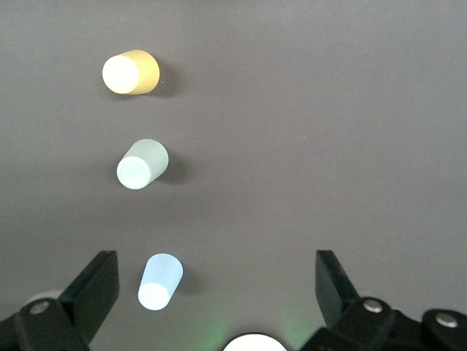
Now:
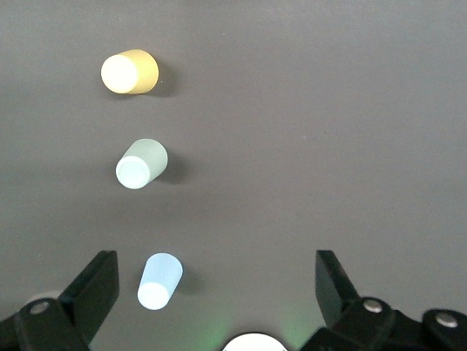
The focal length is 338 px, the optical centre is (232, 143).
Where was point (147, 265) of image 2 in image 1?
[148, 266]
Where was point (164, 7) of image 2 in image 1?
[165, 8]
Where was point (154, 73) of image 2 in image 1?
[155, 74]
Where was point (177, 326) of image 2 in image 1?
[177, 327]
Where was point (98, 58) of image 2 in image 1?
[99, 58]
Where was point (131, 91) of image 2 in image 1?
[133, 91]
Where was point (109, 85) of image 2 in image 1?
[110, 85]
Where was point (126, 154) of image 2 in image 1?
[127, 155]
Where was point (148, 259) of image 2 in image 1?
[148, 260]
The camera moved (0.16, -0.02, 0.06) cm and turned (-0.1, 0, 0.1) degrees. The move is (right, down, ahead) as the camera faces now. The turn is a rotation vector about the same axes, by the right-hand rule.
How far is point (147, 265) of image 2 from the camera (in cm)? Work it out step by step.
In image 1: (148, 266)
Lens distortion: small
Corrected for the turn = (148, 266) rotated by (0.1, 0, -0.1) degrees = (148, 265)
Parallax in x = 148 − 147 = 1 px, too small to triangulate
Depth by eye ≈ 65.8 cm
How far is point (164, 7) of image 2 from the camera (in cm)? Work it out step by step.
In image 1: (165, 8)
Lens distortion: small
Corrected for the turn = (165, 8) rotated by (0.1, 0, -0.1) degrees = (165, 7)
Parallax in x = 165 − 164 = 1 px, too small to triangulate
Depth by eye ≈ 55.8 cm
